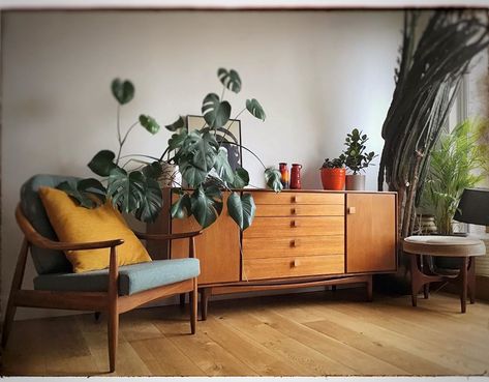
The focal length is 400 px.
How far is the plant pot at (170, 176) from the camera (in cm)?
231.6
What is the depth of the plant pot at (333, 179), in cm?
251.8
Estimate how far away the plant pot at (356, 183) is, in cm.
258.8
